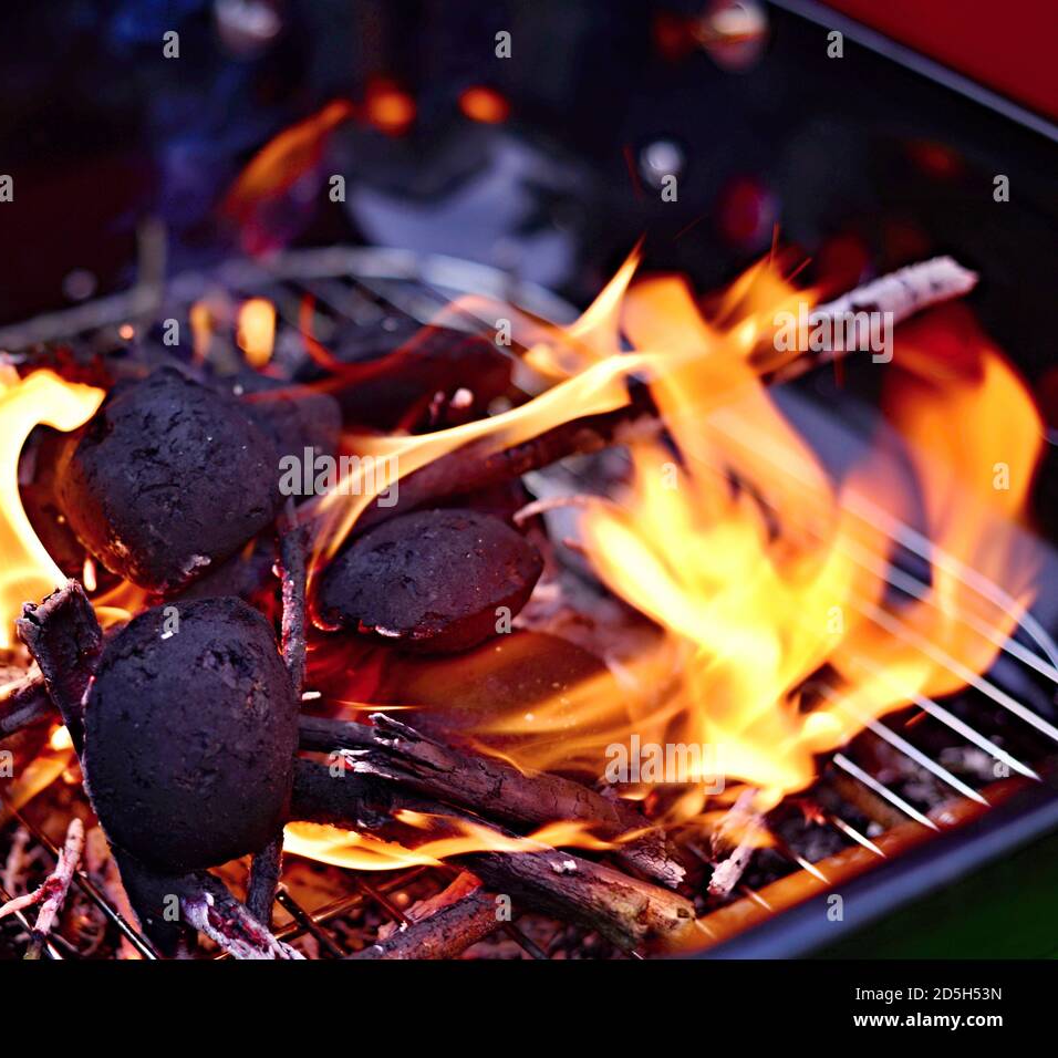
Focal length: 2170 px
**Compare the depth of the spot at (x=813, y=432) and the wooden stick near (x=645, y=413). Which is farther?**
the spot at (x=813, y=432)

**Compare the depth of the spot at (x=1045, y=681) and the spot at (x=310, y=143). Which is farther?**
the spot at (x=310, y=143)

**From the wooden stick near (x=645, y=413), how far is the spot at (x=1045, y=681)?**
approximately 13.4 cm

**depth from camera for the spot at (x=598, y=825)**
approximately 51.0 cm

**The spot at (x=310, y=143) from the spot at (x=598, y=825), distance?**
approximately 32.7 cm

